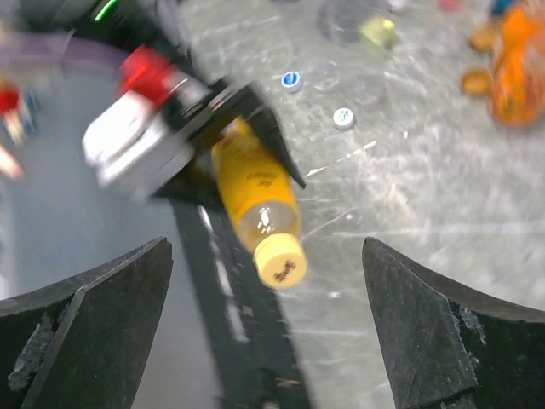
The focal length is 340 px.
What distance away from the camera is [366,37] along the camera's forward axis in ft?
1.728

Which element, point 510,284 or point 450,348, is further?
point 510,284

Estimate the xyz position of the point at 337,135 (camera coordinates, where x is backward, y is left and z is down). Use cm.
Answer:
(-50.2, -8.8, -10.0)

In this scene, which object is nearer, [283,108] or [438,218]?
[438,218]

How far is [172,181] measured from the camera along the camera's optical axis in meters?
0.243

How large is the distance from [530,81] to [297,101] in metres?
0.308

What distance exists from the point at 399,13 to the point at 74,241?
69.0 centimetres

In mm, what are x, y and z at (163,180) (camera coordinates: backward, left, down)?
(-177, 61, -12)

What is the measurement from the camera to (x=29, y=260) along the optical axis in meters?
0.644

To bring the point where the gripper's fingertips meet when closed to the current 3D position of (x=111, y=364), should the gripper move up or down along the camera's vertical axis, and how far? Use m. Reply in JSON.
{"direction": "down", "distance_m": 0.028}

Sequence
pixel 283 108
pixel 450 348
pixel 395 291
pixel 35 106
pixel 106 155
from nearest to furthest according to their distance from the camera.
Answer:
pixel 450 348, pixel 395 291, pixel 106 155, pixel 283 108, pixel 35 106

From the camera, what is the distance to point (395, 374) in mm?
108

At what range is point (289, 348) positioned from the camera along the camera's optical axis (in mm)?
434

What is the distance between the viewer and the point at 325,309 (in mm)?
435

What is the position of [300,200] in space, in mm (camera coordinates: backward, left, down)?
(-492, -31, -3)

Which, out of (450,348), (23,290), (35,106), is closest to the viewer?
(450,348)

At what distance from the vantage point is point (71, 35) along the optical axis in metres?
0.176

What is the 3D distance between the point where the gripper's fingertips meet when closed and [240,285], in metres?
0.350

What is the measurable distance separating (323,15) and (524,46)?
0.329m

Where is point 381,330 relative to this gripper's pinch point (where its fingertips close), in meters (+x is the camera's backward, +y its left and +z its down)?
(0.028, -0.043, 0.028)

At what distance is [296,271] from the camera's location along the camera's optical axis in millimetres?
204

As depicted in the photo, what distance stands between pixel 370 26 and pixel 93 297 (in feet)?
1.773

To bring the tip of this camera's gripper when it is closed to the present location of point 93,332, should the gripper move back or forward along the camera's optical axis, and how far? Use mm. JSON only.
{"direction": "back", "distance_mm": 63}

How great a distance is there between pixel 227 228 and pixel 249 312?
129 mm

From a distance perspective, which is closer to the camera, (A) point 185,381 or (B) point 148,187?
(B) point 148,187

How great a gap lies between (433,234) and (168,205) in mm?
410

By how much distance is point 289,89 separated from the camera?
1.813 feet
